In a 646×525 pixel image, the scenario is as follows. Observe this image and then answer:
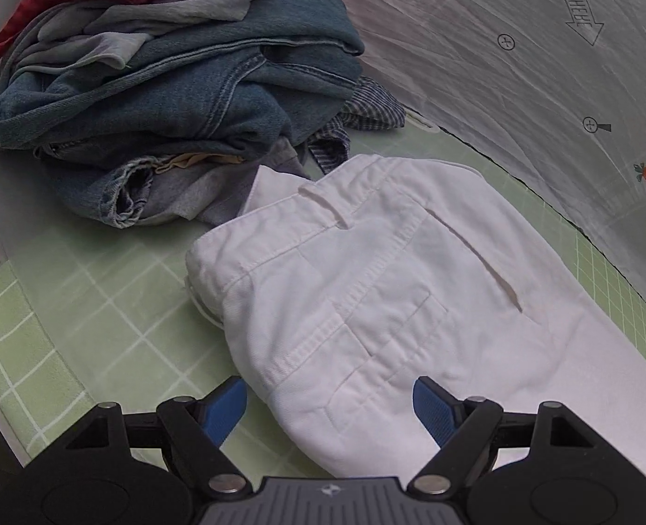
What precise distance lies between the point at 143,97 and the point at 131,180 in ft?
0.206

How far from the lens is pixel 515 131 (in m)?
0.484

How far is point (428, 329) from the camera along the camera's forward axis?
0.203 metres

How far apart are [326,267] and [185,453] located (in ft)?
0.459

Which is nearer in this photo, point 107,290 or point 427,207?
point 107,290

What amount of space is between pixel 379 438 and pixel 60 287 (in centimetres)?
22.5

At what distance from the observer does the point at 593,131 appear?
0.408 metres

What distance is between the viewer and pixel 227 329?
16.5 centimetres

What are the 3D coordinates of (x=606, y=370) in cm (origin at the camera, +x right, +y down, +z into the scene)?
(29.3, 10.1, 25.9)

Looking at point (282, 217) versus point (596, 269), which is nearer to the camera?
point (282, 217)

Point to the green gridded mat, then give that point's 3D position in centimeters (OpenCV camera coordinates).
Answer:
[111, 306], at (-13.7, 2.5, 19.5)

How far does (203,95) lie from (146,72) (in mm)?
43

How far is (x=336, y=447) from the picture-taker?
149 mm

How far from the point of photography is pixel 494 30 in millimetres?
407

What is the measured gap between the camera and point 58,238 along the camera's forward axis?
8.38 inches

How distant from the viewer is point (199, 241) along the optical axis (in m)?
0.178

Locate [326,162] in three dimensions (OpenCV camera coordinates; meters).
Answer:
(0.003, -0.101, 0.343)

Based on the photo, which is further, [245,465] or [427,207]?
[427,207]
